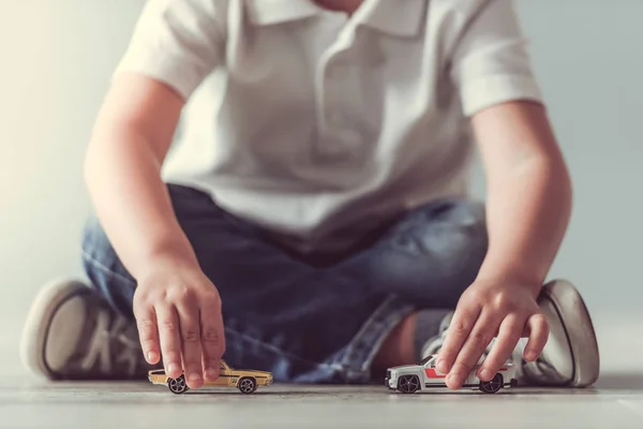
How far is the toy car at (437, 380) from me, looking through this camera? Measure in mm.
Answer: 795 millimetres
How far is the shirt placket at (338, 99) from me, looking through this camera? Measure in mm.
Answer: 1003 millimetres
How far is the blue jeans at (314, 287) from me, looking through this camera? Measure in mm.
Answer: 937 millimetres
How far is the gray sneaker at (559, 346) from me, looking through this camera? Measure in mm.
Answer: 849 millimetres
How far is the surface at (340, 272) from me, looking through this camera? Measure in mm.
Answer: 957 millimetres
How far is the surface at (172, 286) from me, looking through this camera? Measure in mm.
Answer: 797 millimetres
